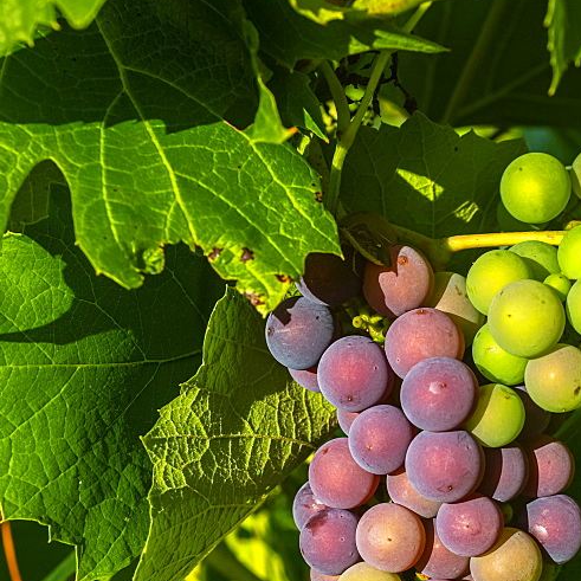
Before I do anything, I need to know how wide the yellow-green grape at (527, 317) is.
0.6 inches.
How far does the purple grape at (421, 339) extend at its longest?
0.6 inches.
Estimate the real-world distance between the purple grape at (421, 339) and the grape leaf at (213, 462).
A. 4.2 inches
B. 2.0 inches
B. 2.0 inches
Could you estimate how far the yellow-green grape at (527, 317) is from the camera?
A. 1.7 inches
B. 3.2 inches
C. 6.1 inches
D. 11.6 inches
D. 11.6 inches
